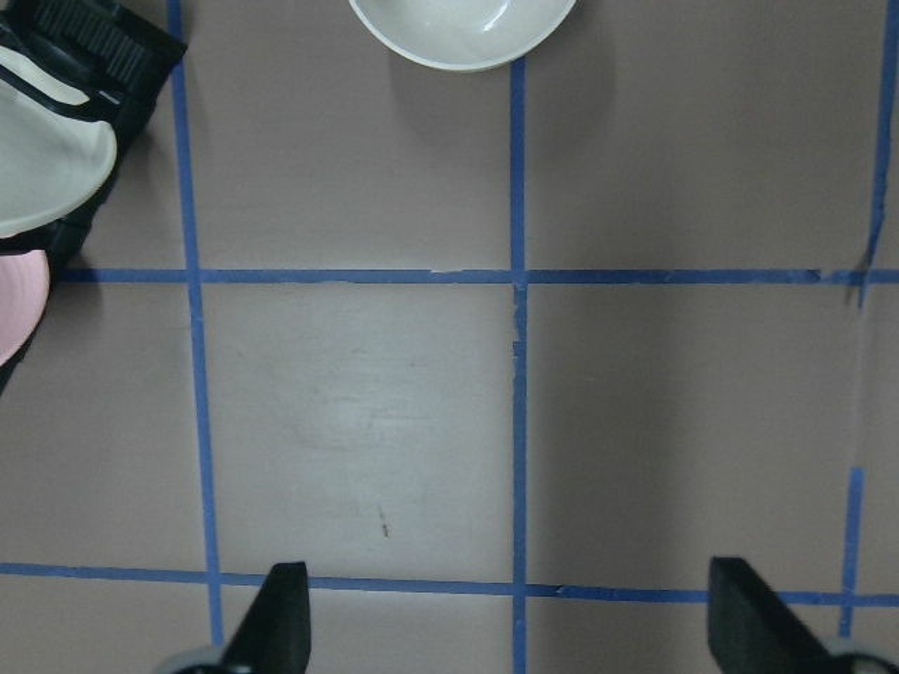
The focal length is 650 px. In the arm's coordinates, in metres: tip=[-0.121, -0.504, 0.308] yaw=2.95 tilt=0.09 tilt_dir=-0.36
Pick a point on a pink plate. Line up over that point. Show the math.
Pink plate: pixel (23, 273)
Spot straight below the gripper: (512, 375)
Error right in the picture ≈ -0.336 m
Error up in the picture ≈ 0.082 m
Picture right, in the arm's axes = (cos(yaw), sin(yaw)) = (cos(2.95), sin(2.95)) = (-0.982, 0.190)
Picture up, in the arm's axes = (-sin(yaw), cos(yaw)) = (-0.190, -0.982)
Move = error right * picture right + error up * picture up = -0.336 * (-0.982, 0.190) + 0.082 * (-0.190, -0.982) = (0.314, -0.144) m
Target = tip + move = (-0.121, -0.504) + (0.314, -0.144) = (0.193, -0.648) m
Length of the move = sqrt(0.314^2 + (-0.144)^2) = 0.345 m
Lined up before the move (within 0.02 m)? 0.345 >= 0.02, so no
